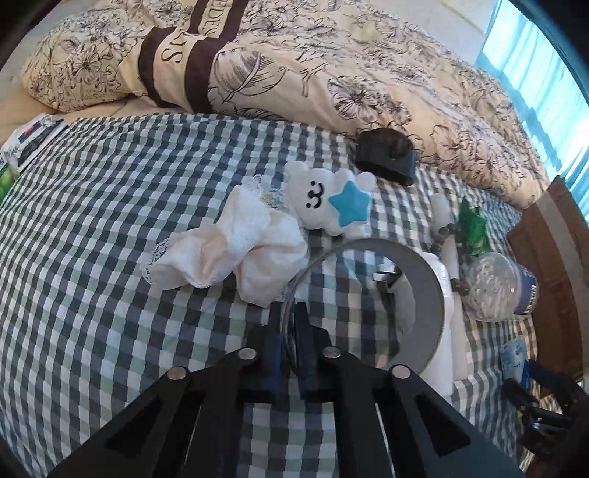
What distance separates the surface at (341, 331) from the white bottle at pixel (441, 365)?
Close to 7.1 cm.

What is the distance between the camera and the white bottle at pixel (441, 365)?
About 10.1 cm from the camera.

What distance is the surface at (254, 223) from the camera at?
It's 12.2 cm away.

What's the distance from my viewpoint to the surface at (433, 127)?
It's about 23.2 cm away.

